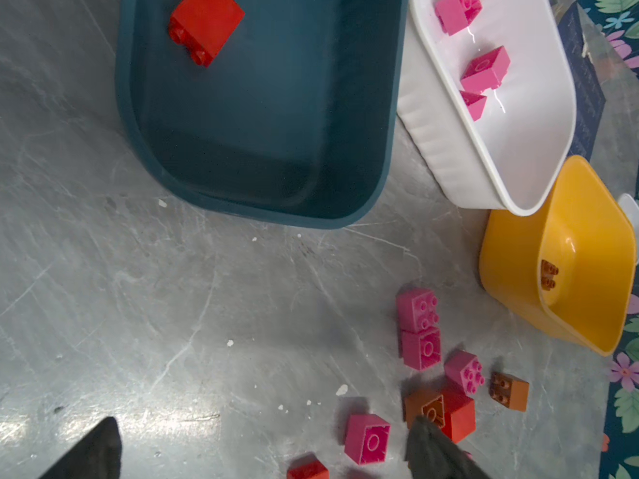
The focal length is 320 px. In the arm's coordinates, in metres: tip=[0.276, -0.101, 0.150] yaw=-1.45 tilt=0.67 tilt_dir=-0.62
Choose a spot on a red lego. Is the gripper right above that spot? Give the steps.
Red lego: at (207, 17)
Going straight down, the gripper lands at: (174, 332)
Offset right in the picture ~ 0.014 m
Offset up in the picture ~ 0.186 m
Picture right, in the arm's axes = (cos(yaw), sin(yaw)) = (cos(-1.45), sin(-1.45)) = (0.121, -0.993)
Picture up, in the arm's axes = (-sin(yaw), cos(yaw)) = (0.993, 0.121)
Move = offset right * picture right + offset up * picture up = 0.014 * (0.121, -0.993) + 0.186 * (0.993, 0.121) = (0.186, 0.009) m
Goal = tip + move = (0.276, -0.101) + (0.186, 0.009) = (0.462, -0.092) m
Length of the move = sqrt(0.186**2 + 0.009**2) = 0.186 m
Lined up (within 0.02 m)? 0.186 >= 0.02, so no
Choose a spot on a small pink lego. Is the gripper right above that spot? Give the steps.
Small pink lego: at (368, 430)
Going straight down, the gripper lands at: (174, 332)
Offset right in the picture ~ 0.159 m
Offset up in the picture ~ -0.094 m
Picture right, in the arm's axes = (cos(yaw), sin(yaw)) = (cos(-1.45), sin(-1.45)) = (0.121, -0.993)
Picture up, in the arm's axes = (-sin(yaw), cos(yaw)) = (0.993, 0.121)
Move = offset right * picture right + offset up * picture up = 0.159 * (0.121, -0.993) + (-0.094) * (0.993, 0.121) = (-0.074, -0.169) m
Goal = tip + move = (0.276, -0.101) + (-0.074, -0.169) = (0.202, -0.270) m
Length of the move = sqrt((-0.074)**2 + (-0.169)**2) = 0.184 m
Lined up (within 0.02 m)? 0.184 >= 0.02, so no
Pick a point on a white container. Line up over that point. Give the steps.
White container: at (484, 180)
Going straight down, the gripper lands at: (174, 332)
Offset right in the picture ~ 0.251 m
Offset up in the picture ~ 0.107 m
Picture right, in the arm's axes = (cos(yaw), sin(yaw)) = (cos(-1.45), sin(-1.45)) = (0.121, -0.993)
Picture up, in the arm's axes = (-sin(yaw), cos(yaw)) = (0.993, 0.121)
Move = offset right * picture right + offset up * picture up = 0.251 * (0.121, -0.993) + 0.107 * (0.993, 0.121) = (0.137, -0.236) m
Goal = tip + move = (0.276, -0.101) + (0.137, -0.236) = (0.413, -0.337) m
Length of the move = sqrt(0.137**2 + (-0.236)**2) = 0.273 m
Lined up before moving (within 0.02 m)? 0.273 >= 0.02, so no
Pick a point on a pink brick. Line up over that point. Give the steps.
Pink brick: at (420, 343)
Going straight down, the gripper lands at: (174, 332)
Offset right in the picture ~ 0.215 m
Offset up in the picture ~ -0.029 m
Picture right, in the arm's axes = (cos(yaw), sin(yaw)) = (cos(-1.45), sin(-1.45)) = (0.121, -0.993)
Picture up, in the arm's axes = (-sin(yaw), cos(yaw)) = (0.993, 0.121)
Move = offset right * picture right + offset up * picture up = 0.215 * (0.121, -0.993) + (-0.029) * (0.993, 0.121) = (-0.003, -0.217) m
Goal = tip + move = (0.276, -0.101) + (-0.003, -0.217) = (0.273, -0.318) m
Length of the move = sqrt((-0.003)**2 + (-0.217)**2) = 0.217 m
Lined up before moving (within 0.02 m)? 0.217 >= 0.02, so no
